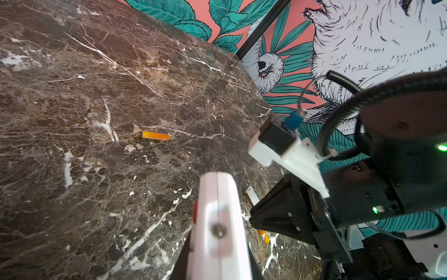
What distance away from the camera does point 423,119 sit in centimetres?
12.4

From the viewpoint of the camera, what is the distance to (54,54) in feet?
0.773

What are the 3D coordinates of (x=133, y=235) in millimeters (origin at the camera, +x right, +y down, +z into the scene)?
(-100, 98, 194)

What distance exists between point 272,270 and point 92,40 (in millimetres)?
474

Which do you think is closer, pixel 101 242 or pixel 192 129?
pixel 101 242

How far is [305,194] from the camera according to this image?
0.666ft

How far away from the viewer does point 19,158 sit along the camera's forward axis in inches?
6.33

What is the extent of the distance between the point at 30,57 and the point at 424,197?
0.446 m

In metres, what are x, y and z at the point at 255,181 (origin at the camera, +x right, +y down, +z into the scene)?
(0.069, 0.085, 0.401)

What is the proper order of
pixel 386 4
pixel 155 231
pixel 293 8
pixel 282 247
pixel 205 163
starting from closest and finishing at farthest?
pixel 155 231, pixel 205 163, pixel 282 247, pixel 386 4, pixel 293 8

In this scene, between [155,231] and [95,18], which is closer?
[155,231]

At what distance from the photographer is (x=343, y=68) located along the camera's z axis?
2.140ft

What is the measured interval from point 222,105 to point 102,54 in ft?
0.928

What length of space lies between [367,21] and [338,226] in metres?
0.697

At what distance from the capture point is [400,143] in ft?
0.414

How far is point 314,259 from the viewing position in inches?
15.59

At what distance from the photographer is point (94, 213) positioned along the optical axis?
0.591 feet

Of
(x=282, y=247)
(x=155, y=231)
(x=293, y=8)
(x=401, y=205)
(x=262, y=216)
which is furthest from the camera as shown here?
(x=293, y=8)

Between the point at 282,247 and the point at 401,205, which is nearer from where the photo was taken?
the point at 401,205

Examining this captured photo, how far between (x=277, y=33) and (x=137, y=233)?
85.1cm

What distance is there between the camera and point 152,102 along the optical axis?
12.40 inches

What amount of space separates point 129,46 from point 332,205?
0.423 m

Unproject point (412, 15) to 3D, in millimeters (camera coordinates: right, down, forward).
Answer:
(551, -339, 542)
